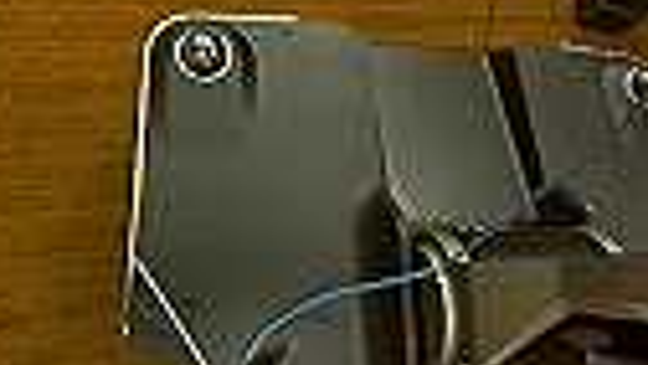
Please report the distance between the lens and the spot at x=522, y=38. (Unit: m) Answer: 0.88
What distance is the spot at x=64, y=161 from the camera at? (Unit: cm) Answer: 69
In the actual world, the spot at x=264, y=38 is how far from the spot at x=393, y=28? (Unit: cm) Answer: 41
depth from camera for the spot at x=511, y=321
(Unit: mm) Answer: 341
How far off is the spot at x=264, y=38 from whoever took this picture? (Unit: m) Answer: 0.48
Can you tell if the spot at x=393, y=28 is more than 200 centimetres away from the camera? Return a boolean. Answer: False
